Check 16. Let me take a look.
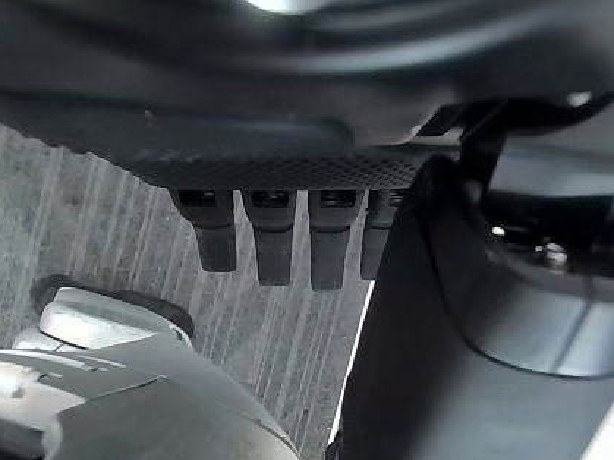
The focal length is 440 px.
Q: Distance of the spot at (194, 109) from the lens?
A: 5.8 centimetres
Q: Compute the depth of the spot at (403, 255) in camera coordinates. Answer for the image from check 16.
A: 6.4 centimetres
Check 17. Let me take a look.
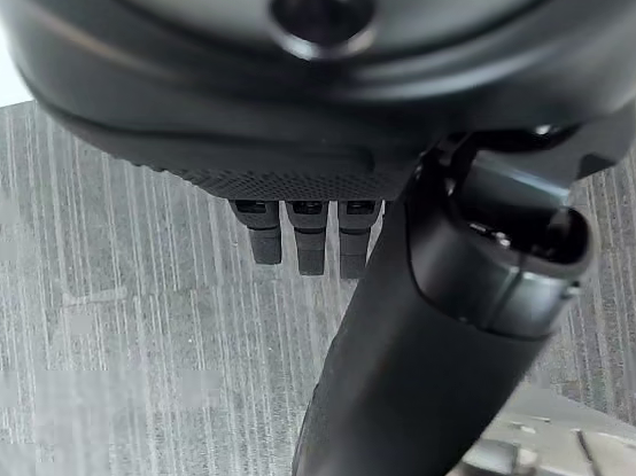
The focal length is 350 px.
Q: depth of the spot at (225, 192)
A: 9.2 centimetres
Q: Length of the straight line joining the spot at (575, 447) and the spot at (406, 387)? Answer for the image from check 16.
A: 2.4 centimetres
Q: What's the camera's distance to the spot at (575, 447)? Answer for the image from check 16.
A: 5.8 centimetres
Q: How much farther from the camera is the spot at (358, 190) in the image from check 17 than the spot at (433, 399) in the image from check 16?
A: 2.2 centimetres
